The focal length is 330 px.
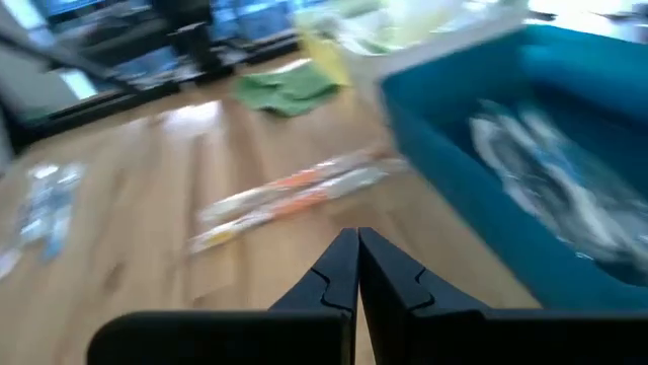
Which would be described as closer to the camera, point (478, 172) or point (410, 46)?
point (478, 172)

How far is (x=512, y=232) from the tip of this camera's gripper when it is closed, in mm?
119

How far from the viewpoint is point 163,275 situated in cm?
27.3

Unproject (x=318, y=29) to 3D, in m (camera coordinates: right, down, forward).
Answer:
(-0.024, -0.301, 0.648)

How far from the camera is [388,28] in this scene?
0.406 metres

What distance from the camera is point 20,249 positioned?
1.129 feet

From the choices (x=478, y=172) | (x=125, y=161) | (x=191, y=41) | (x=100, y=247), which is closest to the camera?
(x=478, y=172)

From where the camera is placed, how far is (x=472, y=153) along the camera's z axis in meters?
0.298

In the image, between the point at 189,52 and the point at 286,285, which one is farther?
the point at 189,52

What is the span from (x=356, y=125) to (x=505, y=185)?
7.12 inches

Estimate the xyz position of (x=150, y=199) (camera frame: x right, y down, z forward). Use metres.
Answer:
(-0.203, 0.019, 0.367)

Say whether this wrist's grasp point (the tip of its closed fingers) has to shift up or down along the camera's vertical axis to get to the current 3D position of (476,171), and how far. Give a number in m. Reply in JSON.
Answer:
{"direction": "up", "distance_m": 0.024}

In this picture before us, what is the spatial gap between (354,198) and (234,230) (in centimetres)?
11.2

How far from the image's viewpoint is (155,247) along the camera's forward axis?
0.302m

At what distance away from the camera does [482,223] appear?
21.5 cm

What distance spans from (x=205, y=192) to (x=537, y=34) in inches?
14.79

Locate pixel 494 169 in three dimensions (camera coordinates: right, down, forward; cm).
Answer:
(13.7, -1.0, 27.3)

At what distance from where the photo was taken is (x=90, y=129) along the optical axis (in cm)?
58.2

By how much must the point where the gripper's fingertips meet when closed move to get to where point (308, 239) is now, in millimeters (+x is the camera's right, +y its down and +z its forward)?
(-29, 28, 158)

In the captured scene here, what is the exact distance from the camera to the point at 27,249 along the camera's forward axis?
34.3cm

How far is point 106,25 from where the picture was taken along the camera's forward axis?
2.952 ft

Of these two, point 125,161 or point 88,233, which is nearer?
point 88,233

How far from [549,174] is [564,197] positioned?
27mm

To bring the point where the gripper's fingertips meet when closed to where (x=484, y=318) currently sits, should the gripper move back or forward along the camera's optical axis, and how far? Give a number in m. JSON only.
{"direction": "back", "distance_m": 0.074}

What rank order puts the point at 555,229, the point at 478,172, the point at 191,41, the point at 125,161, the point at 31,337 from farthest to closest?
the point at 191,41 > the point at 125,161 > the point at 31,337 > the point at 555,229 > the point at 478,172

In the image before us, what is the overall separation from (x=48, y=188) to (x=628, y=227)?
59.2 cm

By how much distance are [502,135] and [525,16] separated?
127 mm
